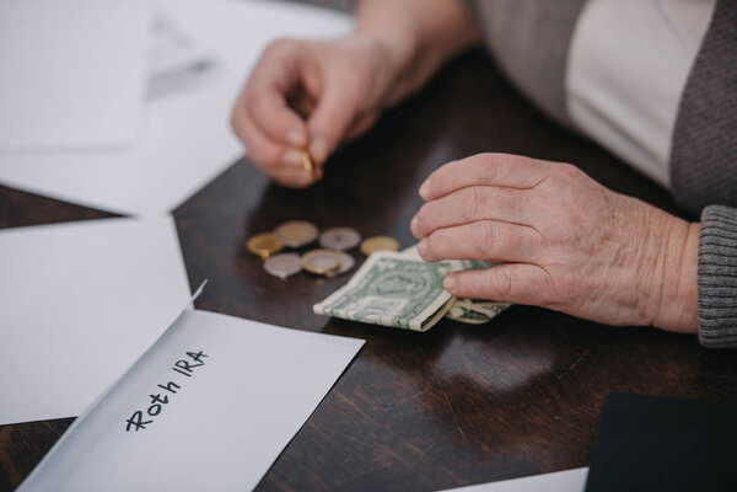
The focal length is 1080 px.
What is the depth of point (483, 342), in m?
0.53
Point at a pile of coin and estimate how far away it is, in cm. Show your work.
Pixel: (316, 257)
Edge pixels: (248, 250), (398, 246)
Apparent span = √((398 - 248)² + (250 - 246)²) = 150 px
Physical span ≈ 8.5 cm
Distance from the camera = focal length · physical span / apparent span = 1080 · 8.5 / 150 = 61.2 cm
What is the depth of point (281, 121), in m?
0.67
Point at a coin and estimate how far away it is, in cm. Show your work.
Pixel: (296, 233)
Edge pixels: (274, 234), (317, 231)
Apparent span = √((317 - 274)² + (234 - 231)²) = 43 px
Physical span ≈ 2.5 cm
Distance from the camera = focal length · physical span / apparent span = 1080 · 2.5 / 43 = 62.8 cm
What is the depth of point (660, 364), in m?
0.52
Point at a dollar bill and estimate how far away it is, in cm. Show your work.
Pixel: (407, 293)
Edge pixels: (318, 303), (507, 305)
Apparent span = √((507 - 318)² + (305 - 303)²) = 189 px
Physical span ≈ 9.7 cm
Distance from the camera = focal length · physical span / apparent span = 1080 · 9.7 / 189 = 55.4 cm
